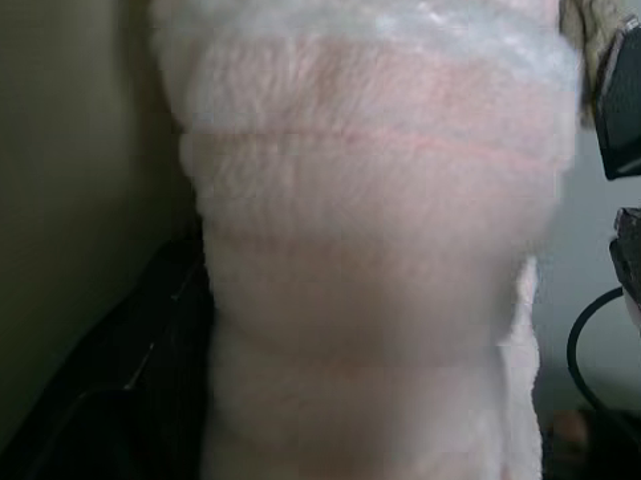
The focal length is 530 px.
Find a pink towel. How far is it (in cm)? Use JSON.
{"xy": [370, 70], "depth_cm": 5.8}
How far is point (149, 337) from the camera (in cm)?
6.2
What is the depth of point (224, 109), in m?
0.061
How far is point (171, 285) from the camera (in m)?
0.067
